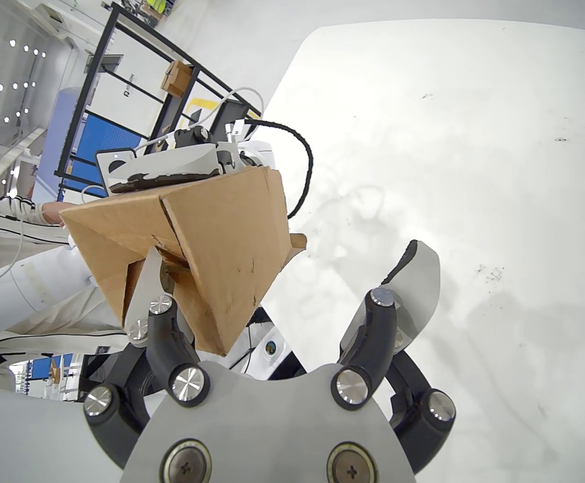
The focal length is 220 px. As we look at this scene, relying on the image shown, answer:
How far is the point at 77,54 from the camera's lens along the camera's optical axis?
379.7cm

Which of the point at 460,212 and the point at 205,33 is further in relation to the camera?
the point at 205,33

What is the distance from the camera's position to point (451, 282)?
25.6 centimetres

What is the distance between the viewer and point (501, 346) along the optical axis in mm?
212

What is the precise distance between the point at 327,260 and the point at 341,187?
0.132 meters

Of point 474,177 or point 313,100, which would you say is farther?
point 313,100

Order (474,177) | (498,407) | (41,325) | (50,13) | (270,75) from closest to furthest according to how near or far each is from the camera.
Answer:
(498,407)
(474,177)
(41,325)
(270,75)
(50,13)

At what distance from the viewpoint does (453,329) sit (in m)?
0.246

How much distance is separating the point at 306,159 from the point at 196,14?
15.471 ft

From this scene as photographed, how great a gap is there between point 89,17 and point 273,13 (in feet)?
12.791

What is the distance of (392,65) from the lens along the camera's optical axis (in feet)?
1.175

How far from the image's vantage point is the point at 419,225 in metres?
0.292

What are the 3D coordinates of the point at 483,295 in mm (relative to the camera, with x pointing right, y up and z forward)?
(236, -66, 232)

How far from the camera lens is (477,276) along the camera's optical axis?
239 millimetres

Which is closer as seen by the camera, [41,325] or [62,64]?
[41,325]

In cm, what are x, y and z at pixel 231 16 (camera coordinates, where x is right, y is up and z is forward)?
(-50.2, 258.2, 247.0)

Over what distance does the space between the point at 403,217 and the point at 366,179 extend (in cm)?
9.1

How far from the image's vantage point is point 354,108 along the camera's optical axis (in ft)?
1.311

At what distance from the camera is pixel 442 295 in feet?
0.853

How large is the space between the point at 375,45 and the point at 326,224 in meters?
0.351

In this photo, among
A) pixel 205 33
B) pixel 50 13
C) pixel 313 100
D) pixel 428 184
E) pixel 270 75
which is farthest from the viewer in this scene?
pixel 50 13

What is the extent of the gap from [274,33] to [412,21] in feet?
6.612

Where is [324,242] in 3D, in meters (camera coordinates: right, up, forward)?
(0.084, -0.012, 0.395)
